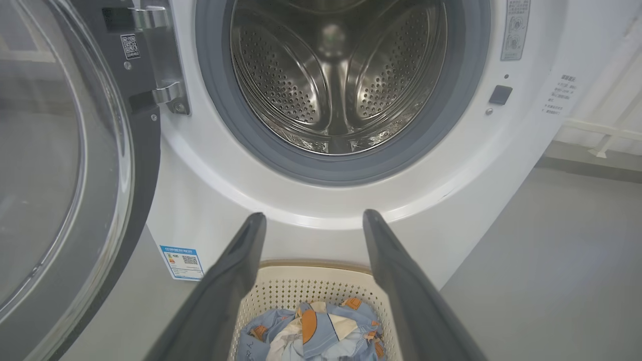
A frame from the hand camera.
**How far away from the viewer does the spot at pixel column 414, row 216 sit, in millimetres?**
~393 mm.

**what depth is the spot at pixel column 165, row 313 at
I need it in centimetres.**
~46.5 cm.

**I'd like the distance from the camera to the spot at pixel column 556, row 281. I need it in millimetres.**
~623 mm.

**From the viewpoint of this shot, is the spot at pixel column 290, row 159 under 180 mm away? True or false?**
False.

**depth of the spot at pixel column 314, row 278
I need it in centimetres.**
~46.4 cm.

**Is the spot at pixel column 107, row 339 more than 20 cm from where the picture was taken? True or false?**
True.

